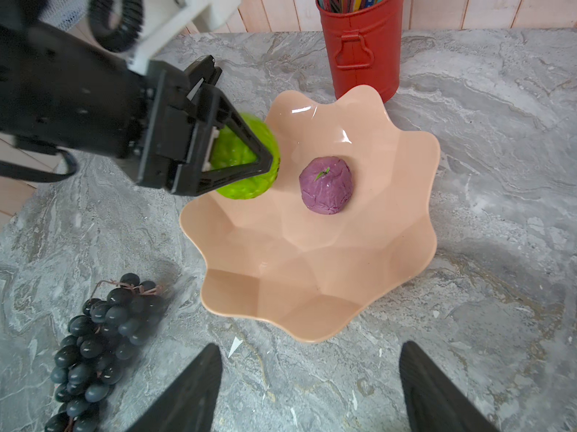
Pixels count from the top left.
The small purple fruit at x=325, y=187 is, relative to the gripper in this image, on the right.
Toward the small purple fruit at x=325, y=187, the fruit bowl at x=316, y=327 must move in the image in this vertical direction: up.
